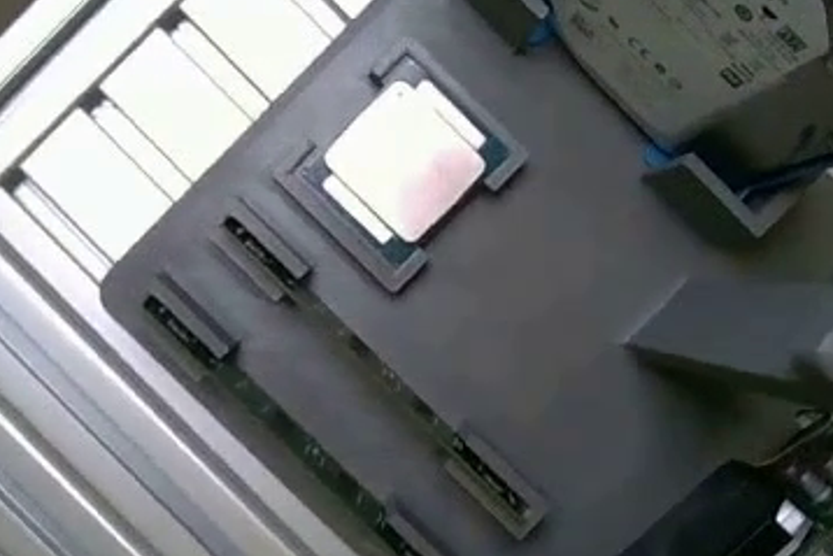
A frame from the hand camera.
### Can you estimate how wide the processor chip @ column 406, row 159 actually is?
4.2 cm

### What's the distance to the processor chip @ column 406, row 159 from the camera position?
29.9 cm

